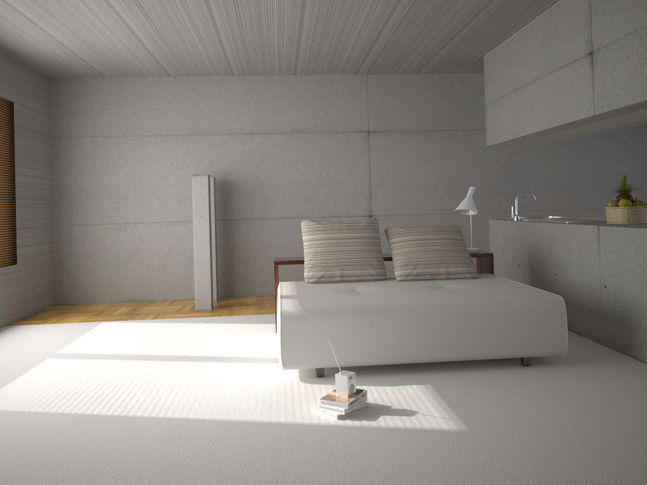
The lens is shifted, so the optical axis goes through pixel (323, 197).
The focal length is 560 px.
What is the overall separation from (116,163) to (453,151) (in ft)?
15.8

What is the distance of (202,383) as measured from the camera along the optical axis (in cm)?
401

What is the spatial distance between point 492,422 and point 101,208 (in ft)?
20.5

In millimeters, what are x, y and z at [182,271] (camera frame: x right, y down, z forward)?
(-1983, 1040, 7843)

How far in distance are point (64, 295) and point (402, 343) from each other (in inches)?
218

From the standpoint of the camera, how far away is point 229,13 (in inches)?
213

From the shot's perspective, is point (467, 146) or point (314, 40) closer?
point (314, 40)

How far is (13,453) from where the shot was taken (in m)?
2.93

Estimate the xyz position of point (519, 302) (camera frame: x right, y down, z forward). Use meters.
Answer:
(1.45, 0.78, 4.14)

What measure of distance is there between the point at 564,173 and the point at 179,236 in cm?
570

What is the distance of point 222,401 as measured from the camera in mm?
3631

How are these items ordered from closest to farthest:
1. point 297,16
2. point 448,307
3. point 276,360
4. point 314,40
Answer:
point 448,307, point 276,360, point 297,16, point 314,40

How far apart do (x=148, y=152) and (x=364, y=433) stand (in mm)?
5807

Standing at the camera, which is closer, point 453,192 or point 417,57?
point 417,57

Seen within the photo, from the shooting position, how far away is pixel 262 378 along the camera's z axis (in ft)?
13.4

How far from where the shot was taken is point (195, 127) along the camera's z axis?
7.89m

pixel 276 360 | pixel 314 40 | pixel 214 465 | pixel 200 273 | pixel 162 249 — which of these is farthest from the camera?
pixel 162 249

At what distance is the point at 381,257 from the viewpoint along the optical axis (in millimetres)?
5443

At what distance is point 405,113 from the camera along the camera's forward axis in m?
8.13

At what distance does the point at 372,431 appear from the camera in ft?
10.1

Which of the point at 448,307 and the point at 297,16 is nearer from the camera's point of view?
the point at 448,307

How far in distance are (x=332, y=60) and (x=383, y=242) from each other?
8.77 feet

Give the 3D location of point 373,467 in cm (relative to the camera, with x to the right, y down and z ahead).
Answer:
(24, 128, 266)
